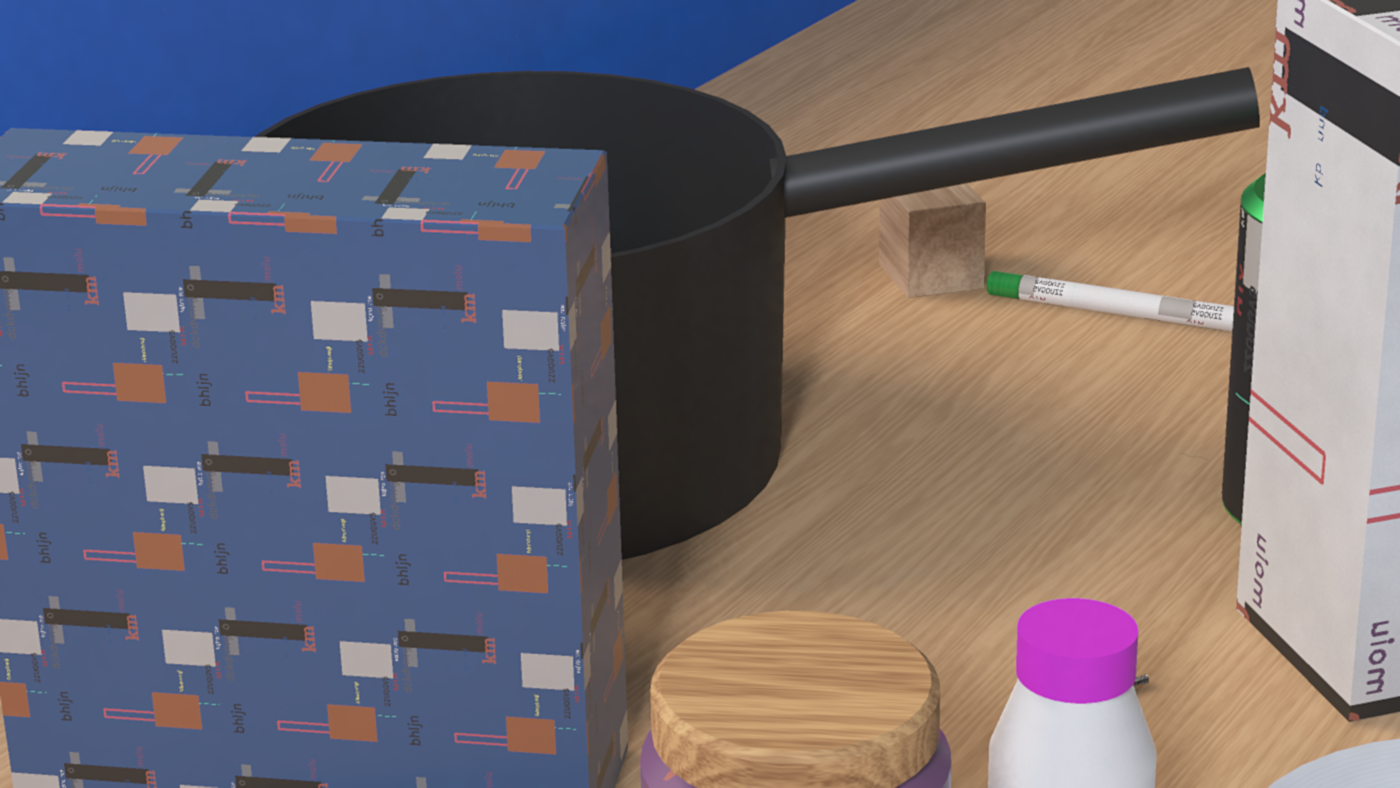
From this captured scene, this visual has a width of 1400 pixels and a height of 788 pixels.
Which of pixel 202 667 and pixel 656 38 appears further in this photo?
pixel 656 38

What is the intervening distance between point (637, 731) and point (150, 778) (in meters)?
0.151

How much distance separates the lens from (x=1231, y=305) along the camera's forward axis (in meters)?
1.183

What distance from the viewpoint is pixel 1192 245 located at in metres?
1.243

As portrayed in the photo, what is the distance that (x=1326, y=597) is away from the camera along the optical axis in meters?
0.891

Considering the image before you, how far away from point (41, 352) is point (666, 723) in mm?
259

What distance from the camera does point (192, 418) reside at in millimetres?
791

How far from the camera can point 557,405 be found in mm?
771

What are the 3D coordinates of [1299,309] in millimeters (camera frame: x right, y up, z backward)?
(184, 26, -881)

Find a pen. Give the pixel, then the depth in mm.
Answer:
(1111, 300), 1172 mm

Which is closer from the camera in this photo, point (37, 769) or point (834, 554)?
point (37, 769)

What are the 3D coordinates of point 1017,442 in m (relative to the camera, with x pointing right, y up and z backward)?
(0.119, -0.018, -1.072)

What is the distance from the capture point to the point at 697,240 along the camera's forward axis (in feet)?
3.152

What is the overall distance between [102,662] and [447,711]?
10.3 centimetres

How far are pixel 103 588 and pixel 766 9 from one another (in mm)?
869

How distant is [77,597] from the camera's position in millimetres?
823

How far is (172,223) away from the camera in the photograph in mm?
767

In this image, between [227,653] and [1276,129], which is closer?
[227,653]
